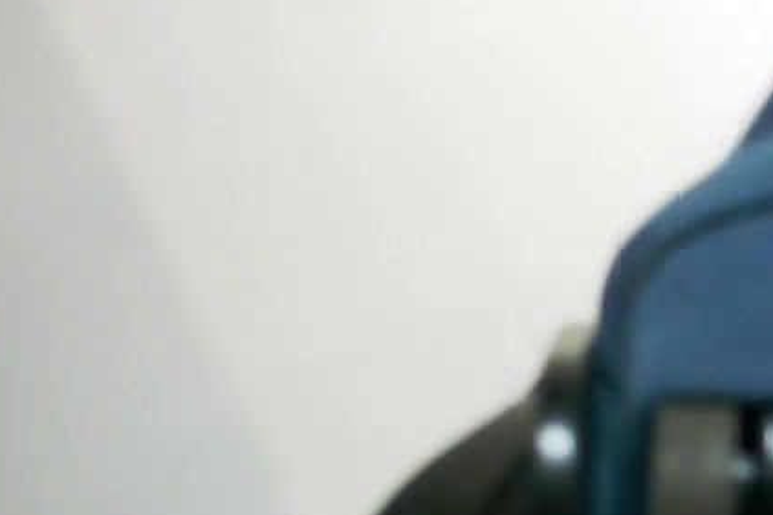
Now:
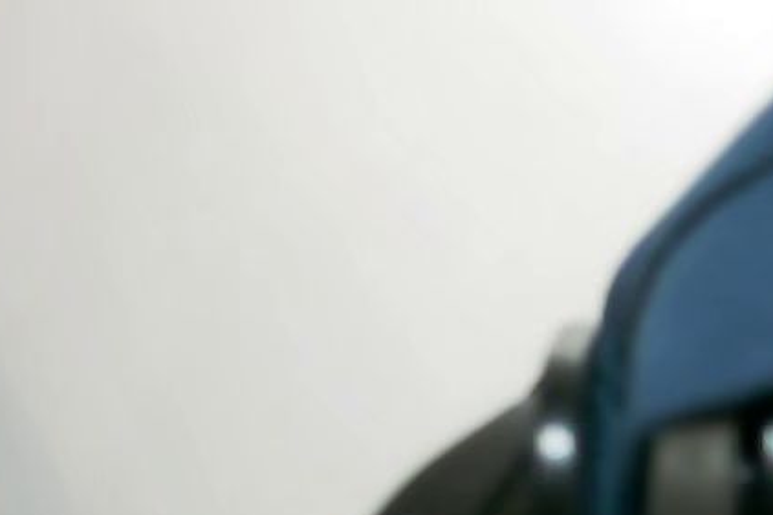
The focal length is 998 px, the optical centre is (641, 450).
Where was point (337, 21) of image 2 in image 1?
[596, 217]
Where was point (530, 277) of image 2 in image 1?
out of view
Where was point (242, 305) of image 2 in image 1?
hidden
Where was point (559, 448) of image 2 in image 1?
on the gripper
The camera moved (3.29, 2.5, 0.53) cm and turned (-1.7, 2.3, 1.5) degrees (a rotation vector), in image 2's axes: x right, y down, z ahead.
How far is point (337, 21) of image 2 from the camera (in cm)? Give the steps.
Match in image 1: (596, 217)
Lens distortion: small
Corrected for the turn = (596, 217) rotated by (1.7, -2.3, -1.5) degrees = (549, 187)
Parallax in x = 549 - 337 = 212 px
Pixels from centre = 549 - 641 = -92 px
Depth = (focal length · move right - pixels from centre · move ahead) / parallax = (998 · 3.29 - (-92) · 0.53) / 212 = (3283.42 - (-48.76)) / 212 = 3332.18 / 212 = 15.7 cm
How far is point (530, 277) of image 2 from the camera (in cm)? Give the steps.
Match in image 1: out of view, so can't triangulate
Depth ≈ 15.4 cm
